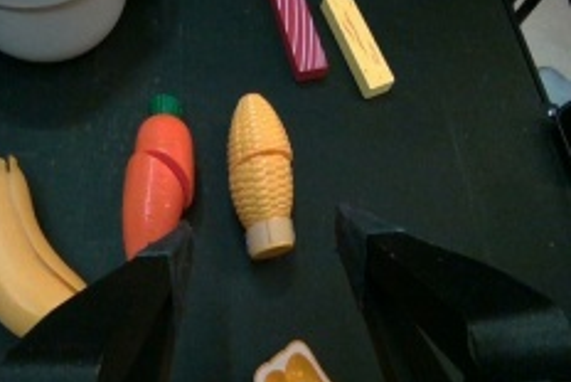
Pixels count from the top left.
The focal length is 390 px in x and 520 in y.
The toy carrot sits 8 inches from the camera.
Relative to the camera, the plastic corn cob sits at a depth of 8 inches.
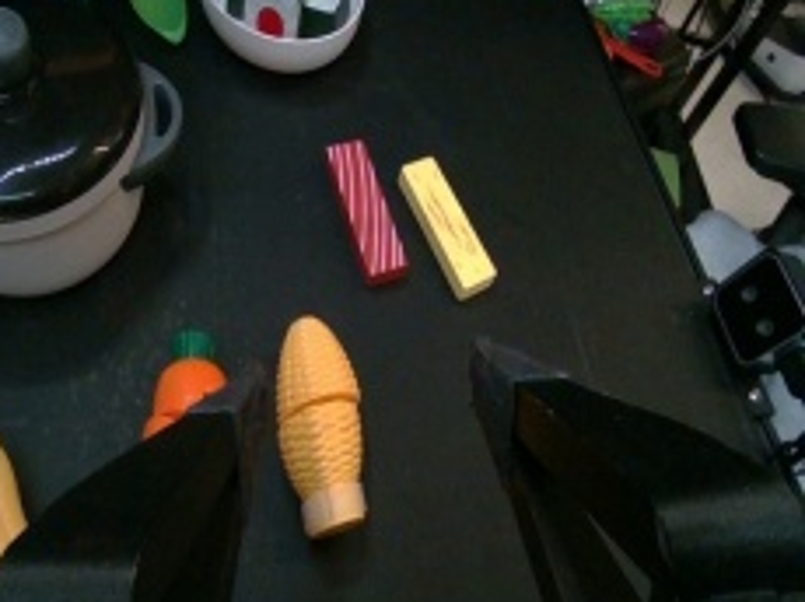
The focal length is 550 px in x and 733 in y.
The black pot sits 9 inches from the camera.
Relative to the camera, the yellow block at x=446, y=225 sits at a depth of 13 inches.
